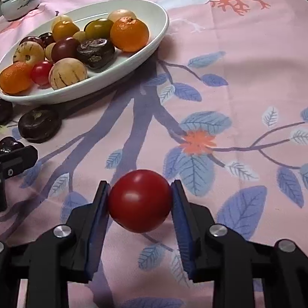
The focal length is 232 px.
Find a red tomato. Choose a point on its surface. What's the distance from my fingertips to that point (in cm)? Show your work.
Where the fingertips would meet: at (143, 193), depth ~ 12.9 cm
Red tomato: at (139, 201), depth ~ 10.6 cm
Ahead = object depth - fingertip depth = 10.6 - 12.9 = -2.3 cm
Right of the fingertips ~ -0.2 cm
Down from the fingertips ~ -0.3 cm
Distance = sqrt(ahead**2 + right**2 + down**2) = sqrt((-2.3)**2 + (-0.2)**2 + (-0.3)**2) = 2.3 cm
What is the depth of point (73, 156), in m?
0.197
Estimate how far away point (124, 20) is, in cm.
25.3
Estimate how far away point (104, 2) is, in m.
0.364
